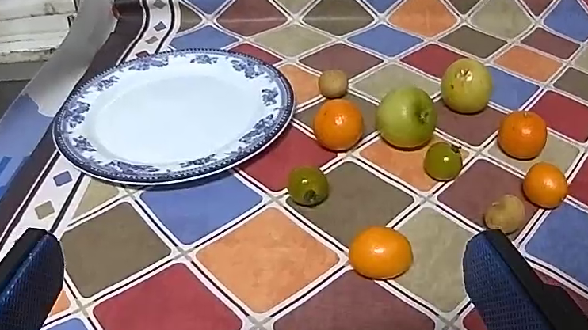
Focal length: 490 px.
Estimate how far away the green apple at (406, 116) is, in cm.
37.9
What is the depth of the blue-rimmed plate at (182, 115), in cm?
43.9
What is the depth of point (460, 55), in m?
0.515
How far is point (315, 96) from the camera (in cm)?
45.8
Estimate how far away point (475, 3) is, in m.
0.582
